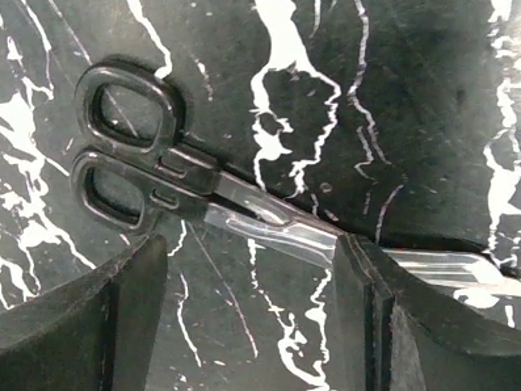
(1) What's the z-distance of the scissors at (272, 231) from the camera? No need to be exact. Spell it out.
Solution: six inches
